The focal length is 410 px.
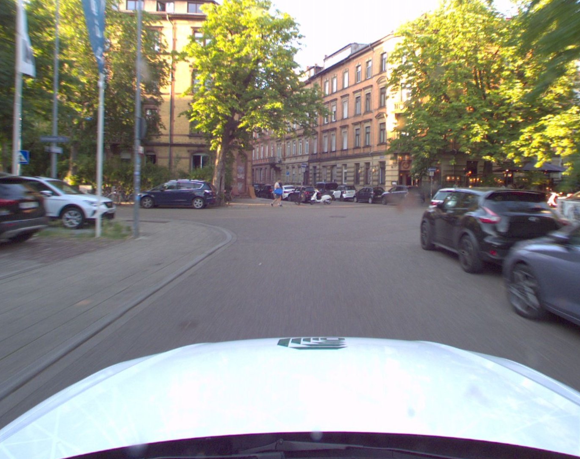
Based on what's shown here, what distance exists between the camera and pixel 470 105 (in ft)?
86.6

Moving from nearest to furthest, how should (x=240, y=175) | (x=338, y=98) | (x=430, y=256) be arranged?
(x=430, y=256) → (x=240, y=175) → (x=338, y=98)

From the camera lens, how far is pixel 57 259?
26.1ft

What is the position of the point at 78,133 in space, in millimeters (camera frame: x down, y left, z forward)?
(-6589, 14443, 28199)

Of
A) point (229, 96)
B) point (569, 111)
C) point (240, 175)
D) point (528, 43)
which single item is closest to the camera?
point (528, 43)

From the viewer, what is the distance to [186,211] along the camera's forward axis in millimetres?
21951

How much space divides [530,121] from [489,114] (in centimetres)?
441

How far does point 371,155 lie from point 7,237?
35.5 m

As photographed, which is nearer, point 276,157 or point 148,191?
point 148,191

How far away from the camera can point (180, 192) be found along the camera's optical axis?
23738 millimetres

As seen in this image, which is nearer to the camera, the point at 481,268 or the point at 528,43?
the point at 528,43

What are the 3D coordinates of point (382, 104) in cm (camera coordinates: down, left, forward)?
(-1202, -895, 3866)

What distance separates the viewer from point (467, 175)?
36.1 metres

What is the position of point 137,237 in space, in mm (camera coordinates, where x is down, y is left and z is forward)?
(162, 3954, 10956)

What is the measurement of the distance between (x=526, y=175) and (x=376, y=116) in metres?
14.7

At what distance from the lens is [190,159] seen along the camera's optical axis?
3546cm

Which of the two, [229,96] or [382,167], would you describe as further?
[382,167]

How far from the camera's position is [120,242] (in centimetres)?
1014

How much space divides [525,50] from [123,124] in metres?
26.9

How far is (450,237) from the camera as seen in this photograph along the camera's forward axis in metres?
8.30

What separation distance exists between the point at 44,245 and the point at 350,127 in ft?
127

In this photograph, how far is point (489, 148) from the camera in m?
25.5

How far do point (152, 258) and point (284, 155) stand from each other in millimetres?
55359
